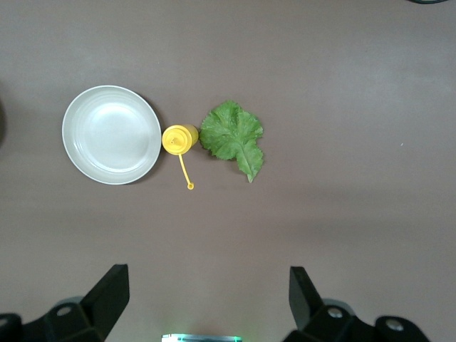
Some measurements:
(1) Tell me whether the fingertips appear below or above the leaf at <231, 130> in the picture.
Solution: Below
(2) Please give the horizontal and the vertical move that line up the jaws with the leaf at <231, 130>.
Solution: Right: 0.8 inches, up: 3.9 inches
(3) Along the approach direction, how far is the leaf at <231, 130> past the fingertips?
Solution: 16.3 inches
